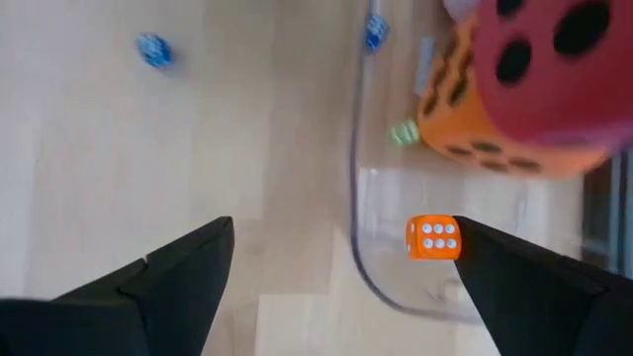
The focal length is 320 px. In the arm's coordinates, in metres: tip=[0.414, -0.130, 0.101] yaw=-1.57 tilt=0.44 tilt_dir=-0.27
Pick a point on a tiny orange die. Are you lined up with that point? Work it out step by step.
Tiny orange die: pixel (433, 236)
Where the gripper would land: (311, 214)
Gap right in the picture ≈ 0.023 m
Gap up in the picture ≈ 0.000 m
Picture right, in the arm's axes = (cos(yaw), sin(yaw)) = (cos(-1.57), sin(-1.57)) = (0.001, -1.000)
Picture up, in the arm's axes = (-sin(yaw), cos(yaw)) = (1.000, 0.001)
Move = gap right × picture right + gap up × picture up = 0.023 × (0.001, -1.000) + 0.000 × (1.000, 0.001) = (0.000, -0.023) m
New position = tip + move = (0.414, -0.130) + (0.000, -0.023) = (0.414, -0.153) m
Distance to move = √(0.000² + (-0.023)²) = 0.023 m
Lined up (within 0.02 m)? 0.023 ≥ 0.02, so no
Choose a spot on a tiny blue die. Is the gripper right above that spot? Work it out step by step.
Tiny blue die: pixel (152, 45)
Where the gripper would land: (311, 214)
Gap right in the picture ≈ -0.100 m
Gap up in the picture ≈ 0.104 m
Picture right, in the arm's axes = (cos(yaw), sin(yaw)) = (cos(-1.57), sin(-1.57)) = (0.001, -1.000)
Picture up, in the arm's axes = (-sin(yaw), cos(yaw)) = (1.000, 0.001)
Move = gap right × picture right + gap up × picture up = -0.100 × (0.001, -1.000) + 0.104 × (1.000, 0.001) = (0.104, 0.100) m
New position = tip + move = (0.414, -0.130) + (0.104, 0.100) = (0.518, -0.030) m
Distance to move = √(0.104² + 0.100²) = 0.144 m
Lined up (within 0.02 m)? 0.144 ≥ 0.02, so no
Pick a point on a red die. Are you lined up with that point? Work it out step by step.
Red die: pixel (555, 44)
Where the gripper would land: (311, 214)
Gap right in the picture ≈ 0.077 m
Gap up in the picture ≈ 0.068 m
Picture right, in the arm's axes = (cos(yaw), sin(yaw)) = (cos(-1.57), sin(-1.57)) = (0.001, -1.000)
Picture up, in the arm's axes = (-sin(yaw), cos(yaw)) = (1.000, 0.001)
Move = gap right × picture right + gap up × picture up = 0.077 × (0.001, -1.000) + 0.068 × (1.000, 0.001) = (0.068, -0.077) m
New position = tip + move = (0.414, -0.130) + (0.068, -0.077) = (0.482, -0.207) m
Distance to move = √(0.068² + (-0.077)²) = 0.103 m
Lined up (within 0.02 m)? 0.103 ≥ 0.02, so no
